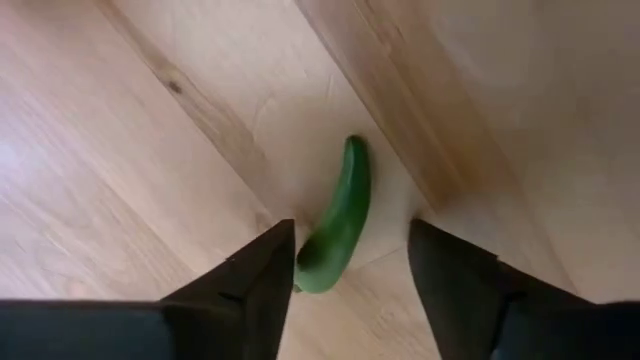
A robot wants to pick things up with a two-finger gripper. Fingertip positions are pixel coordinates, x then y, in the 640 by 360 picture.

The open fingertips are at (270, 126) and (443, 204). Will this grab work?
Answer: No

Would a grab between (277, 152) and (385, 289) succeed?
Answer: No

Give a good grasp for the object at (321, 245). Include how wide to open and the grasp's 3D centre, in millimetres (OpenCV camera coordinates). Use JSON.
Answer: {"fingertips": [[252, 194], [413, 271]], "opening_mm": 62, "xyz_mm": [4, 17, 112]}

